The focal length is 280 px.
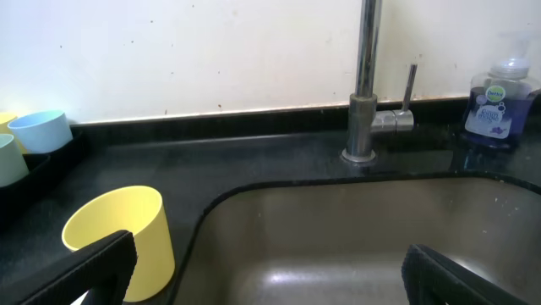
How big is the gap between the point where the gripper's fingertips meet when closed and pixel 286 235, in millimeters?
344

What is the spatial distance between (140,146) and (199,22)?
24.2 centimetres

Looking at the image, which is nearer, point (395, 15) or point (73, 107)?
point (395, 15)

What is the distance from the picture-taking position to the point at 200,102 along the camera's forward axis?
0.486 metres

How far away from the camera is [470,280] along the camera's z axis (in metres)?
0.071

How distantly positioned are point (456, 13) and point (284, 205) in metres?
0.395

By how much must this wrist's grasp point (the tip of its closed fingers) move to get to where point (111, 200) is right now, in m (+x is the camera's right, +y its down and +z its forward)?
(-0.147, 0.007, 0.157)

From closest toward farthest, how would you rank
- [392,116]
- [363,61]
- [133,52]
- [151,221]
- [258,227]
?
[151,221]
[363,61]
[392,116]
[258,227]
[133,52]

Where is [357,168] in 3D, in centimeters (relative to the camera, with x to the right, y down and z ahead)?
(12.9, 1.9, 40.2)

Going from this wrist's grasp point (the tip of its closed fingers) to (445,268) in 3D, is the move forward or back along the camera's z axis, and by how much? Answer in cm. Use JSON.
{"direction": "back", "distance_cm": 2.0}

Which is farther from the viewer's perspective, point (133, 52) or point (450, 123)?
point (450, 123)

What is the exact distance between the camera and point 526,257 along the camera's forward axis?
1.168 feet

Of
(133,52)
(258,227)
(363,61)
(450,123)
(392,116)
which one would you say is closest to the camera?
(363,61)

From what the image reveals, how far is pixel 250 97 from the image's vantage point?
1.581ft

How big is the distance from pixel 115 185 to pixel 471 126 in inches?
22.10

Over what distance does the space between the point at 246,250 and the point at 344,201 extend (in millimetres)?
167

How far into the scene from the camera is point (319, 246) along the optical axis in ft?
1.445

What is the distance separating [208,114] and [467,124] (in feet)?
1.411

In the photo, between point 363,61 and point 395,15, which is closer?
point 363,61

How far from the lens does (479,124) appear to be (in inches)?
16.81

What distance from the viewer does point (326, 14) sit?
1.372 ft

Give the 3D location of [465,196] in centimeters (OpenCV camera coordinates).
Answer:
(27.8, 5.8, 39.0)

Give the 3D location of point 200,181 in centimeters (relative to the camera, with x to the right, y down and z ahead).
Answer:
(-10.0, 3.9, 40.3)

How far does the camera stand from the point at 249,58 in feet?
1.475

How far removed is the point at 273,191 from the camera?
0.391m

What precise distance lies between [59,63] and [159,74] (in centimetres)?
16.4

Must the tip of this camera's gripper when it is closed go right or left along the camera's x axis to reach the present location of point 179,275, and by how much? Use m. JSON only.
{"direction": "left", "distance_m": 0.089}
